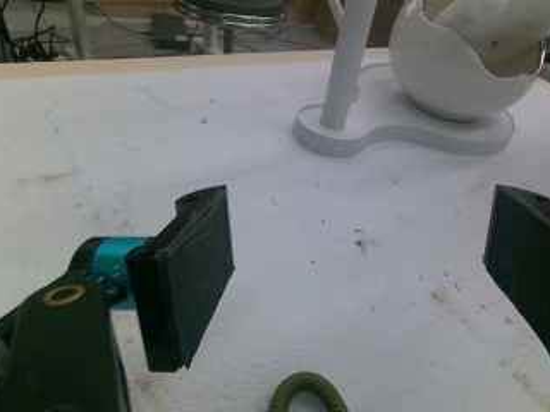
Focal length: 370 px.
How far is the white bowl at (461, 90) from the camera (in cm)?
31.6
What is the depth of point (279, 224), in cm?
21.8
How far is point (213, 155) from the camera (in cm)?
25.4
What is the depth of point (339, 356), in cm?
16.3
